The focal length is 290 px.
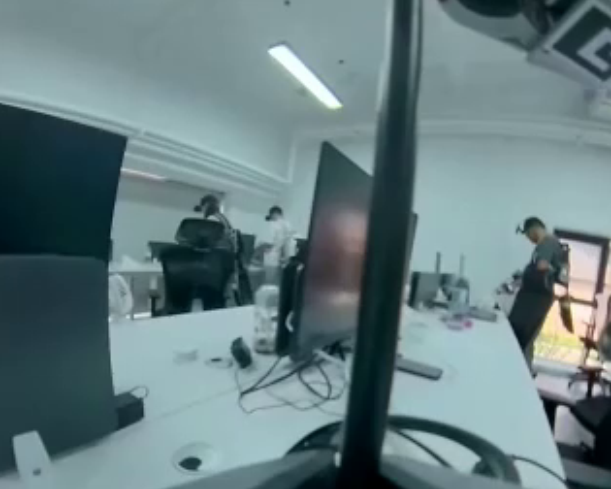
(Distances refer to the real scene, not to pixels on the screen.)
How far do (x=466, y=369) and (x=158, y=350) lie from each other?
87.3cm

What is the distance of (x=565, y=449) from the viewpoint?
0.663m

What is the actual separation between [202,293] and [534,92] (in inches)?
168.37

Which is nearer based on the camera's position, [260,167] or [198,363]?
[198,363]

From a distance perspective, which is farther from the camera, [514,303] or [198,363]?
[514,303]

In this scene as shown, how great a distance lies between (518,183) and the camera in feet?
10.250

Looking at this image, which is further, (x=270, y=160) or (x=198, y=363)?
(x=270, y=160)

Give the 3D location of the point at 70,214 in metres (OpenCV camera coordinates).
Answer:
(-0.400, -0.069, 0.449)

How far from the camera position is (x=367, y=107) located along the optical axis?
4334 mm

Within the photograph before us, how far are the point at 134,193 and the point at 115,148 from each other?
3172 mm

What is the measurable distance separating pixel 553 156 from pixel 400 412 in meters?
4.054

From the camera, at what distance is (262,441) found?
1.212 feet

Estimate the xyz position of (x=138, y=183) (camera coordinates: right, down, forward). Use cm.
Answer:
(-189.8, -75.4, 324.4)

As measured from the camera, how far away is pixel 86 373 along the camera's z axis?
11.83 inches

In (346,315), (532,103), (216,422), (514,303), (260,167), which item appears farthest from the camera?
(260,167)

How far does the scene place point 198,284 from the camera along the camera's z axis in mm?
2097

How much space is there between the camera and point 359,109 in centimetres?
439.9

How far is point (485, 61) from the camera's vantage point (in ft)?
9.166

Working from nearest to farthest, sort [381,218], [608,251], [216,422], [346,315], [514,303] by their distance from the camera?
[381,218], [216,422], [346,315], [514,303], [608,251]

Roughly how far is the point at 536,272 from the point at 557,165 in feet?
7.699

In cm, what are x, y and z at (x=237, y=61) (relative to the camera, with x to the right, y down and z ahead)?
(-83.5, -224.3, 343.6)

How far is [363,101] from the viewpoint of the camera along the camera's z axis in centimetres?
423.9

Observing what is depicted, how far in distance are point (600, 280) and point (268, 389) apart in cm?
411.0
